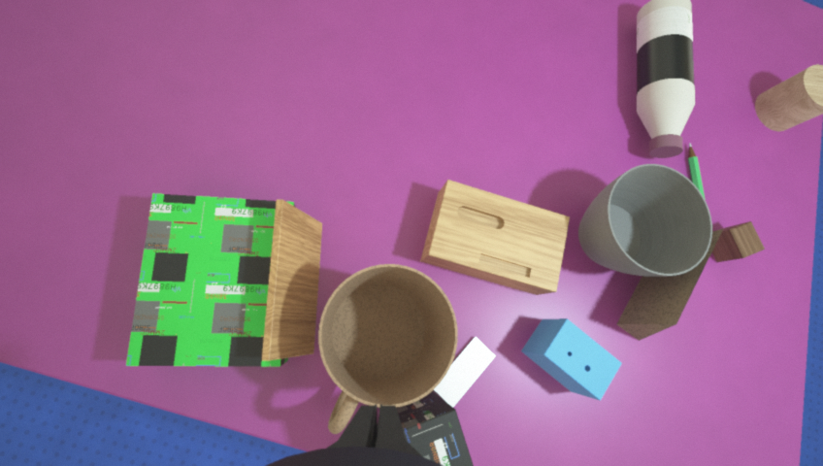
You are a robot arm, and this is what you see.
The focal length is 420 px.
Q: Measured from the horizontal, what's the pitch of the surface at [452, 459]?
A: 0°
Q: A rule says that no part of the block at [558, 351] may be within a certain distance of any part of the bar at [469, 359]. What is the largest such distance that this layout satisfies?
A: 1.1 inches
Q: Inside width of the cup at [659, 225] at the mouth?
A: 3.8 inches
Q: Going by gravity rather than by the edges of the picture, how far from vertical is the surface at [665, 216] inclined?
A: 14°
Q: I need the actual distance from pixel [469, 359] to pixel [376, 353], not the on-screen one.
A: 3.4 inches
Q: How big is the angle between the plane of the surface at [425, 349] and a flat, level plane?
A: 84°
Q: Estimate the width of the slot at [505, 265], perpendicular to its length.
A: 0.3 inches
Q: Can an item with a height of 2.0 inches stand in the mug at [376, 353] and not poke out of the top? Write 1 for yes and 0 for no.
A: 1
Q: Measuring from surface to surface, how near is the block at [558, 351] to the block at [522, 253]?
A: 0.9 inches
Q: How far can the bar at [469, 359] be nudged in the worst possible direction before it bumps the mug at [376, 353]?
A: 1.0 inches
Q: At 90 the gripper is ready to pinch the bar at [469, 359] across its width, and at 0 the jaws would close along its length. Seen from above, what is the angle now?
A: 47°
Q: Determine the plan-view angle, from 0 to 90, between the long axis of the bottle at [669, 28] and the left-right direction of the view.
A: 83°
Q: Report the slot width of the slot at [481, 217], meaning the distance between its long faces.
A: 0.5 inches
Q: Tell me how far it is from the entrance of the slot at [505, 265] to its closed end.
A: 0.2 inches
